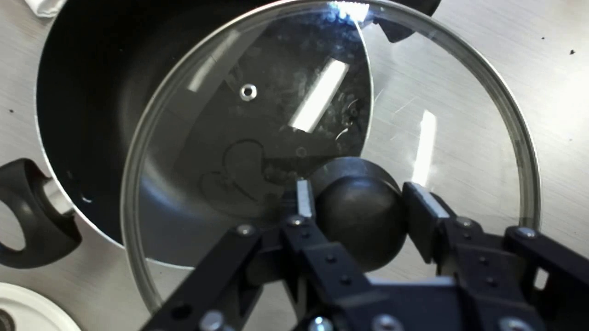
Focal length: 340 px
Give the 3D distance separating the pot at x=92, y=105 and the dark knob at x=361, y=216. [cm]
26.5 centimetres

Work out how far the pot at x=92, y=105 is from the camera's viewpoint. [cm]
29.8 centimetres

Which object has the greater depth, the lid at x=276, y=138 or the dark knob at x=361, y=216?
the lid

Find the depth of point x=461, y=225. [cm]
12.4 centimetres

How far from point x=148, y=158 is the lid at x=276, y=138 in cm?
7.4 centimetres

Compare the depth of point x=148, y=158 and point x=544, y=19. Which is farther?
point x=544, y=19

what is distance of point x=92, y=61 to the camera
[cm]
28.2 centimetres

Find the distance between point x=99, y=309 and the camera. [cm]
36.5 centimetres

